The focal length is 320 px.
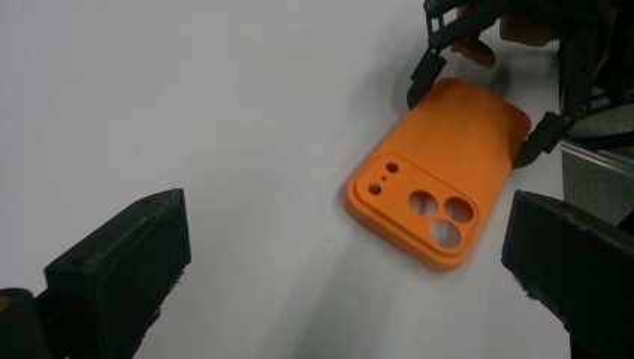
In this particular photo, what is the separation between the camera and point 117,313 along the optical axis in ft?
0.198

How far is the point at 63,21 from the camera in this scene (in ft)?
0.847

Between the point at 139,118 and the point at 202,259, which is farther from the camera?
the point at 139,118

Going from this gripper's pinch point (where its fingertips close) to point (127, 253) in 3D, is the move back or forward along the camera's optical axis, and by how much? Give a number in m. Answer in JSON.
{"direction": "back", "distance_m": 0.050}

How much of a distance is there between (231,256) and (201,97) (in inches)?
4.76

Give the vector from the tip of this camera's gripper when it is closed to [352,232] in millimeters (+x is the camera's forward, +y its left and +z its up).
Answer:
(66, -9, -23)

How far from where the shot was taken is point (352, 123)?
23.0 centimetres

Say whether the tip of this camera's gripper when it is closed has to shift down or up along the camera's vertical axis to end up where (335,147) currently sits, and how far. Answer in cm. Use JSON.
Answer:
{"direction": "up", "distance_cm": 2.7}

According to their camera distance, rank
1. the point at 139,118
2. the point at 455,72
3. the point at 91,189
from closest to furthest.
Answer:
the point at 91,189 → the point at 139,118 → the point at 455,72

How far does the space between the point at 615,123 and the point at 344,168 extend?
5.409 feet

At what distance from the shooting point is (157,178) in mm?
184

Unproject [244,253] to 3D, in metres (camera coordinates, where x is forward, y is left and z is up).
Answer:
(0.164, 0.036, -0.038)

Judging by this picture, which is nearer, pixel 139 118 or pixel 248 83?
pixel 139 118

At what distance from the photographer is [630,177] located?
4.017 feet

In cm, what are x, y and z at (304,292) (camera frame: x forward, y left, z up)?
(15.6, 0.5, -5.5)

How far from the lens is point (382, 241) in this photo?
178mm

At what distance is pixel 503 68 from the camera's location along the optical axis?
29.8 cm

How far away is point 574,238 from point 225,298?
13.4 cm

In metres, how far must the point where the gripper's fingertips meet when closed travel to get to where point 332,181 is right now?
0.085

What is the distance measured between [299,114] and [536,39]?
0.180 metres

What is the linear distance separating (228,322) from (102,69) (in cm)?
20.3

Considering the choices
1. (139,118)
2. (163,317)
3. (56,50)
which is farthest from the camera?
(56,50)

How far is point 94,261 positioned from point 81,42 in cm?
26.5

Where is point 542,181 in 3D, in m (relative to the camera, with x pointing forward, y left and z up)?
(0.220, -0.155, -0.002)

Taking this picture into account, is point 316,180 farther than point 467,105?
No

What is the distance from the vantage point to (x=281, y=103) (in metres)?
0.233

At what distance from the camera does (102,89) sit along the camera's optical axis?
8.67 inches
